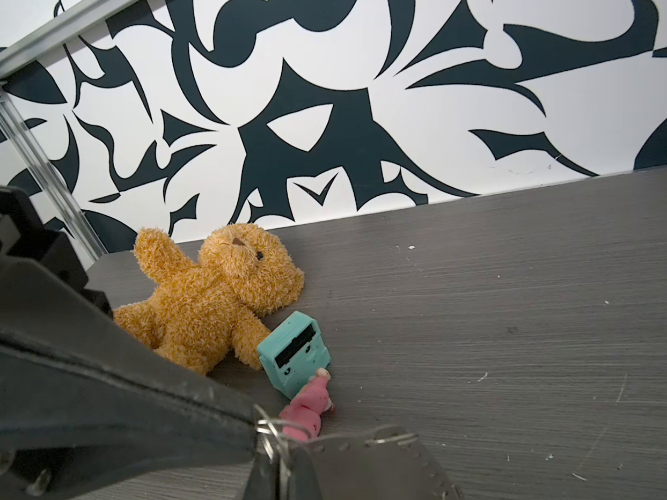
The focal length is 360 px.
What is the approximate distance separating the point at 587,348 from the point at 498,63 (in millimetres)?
364

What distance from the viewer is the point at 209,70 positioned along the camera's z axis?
0.59m

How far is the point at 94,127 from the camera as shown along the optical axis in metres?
0.68

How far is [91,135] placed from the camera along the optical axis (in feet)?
2.25

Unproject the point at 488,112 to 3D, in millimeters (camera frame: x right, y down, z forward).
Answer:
(214, -182, 561)

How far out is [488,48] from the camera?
52.2 centimetres

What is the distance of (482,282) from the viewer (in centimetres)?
43.3

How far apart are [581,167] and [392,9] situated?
34.0 cm

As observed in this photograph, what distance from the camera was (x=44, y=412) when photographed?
0.07m

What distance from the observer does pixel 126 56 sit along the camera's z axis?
1.942 ft

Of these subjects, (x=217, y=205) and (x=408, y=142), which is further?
(x=217, y=205)

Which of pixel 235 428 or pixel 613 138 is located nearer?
pixel 235 428

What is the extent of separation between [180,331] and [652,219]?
0.54m

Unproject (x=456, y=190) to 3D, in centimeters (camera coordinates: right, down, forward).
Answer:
(19.2, -8.9, 62.5)

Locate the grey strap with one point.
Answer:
(380, 497)

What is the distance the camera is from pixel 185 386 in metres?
0.09

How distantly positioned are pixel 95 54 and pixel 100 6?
0.10m

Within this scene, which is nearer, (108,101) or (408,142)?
(408,142)
